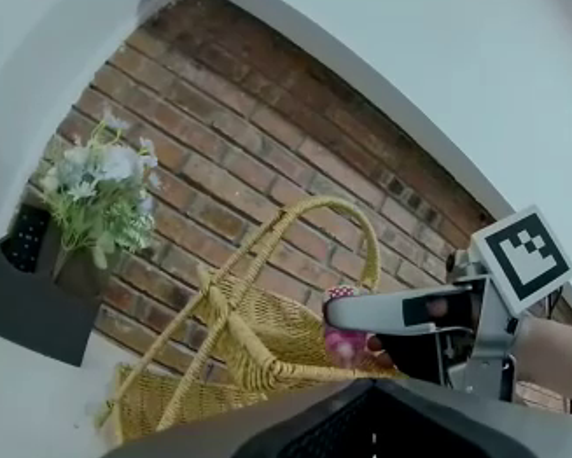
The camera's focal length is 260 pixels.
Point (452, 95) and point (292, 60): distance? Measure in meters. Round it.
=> 0.38 m.
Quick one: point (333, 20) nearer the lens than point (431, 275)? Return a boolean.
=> True
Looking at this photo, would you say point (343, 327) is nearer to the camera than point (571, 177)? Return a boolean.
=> True
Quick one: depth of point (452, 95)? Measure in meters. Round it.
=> 0.50 m.
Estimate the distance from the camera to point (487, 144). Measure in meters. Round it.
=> 0.51 m.
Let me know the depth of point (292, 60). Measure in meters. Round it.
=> 0.59 m.
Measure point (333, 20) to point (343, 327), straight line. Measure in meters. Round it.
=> 0.55 m.
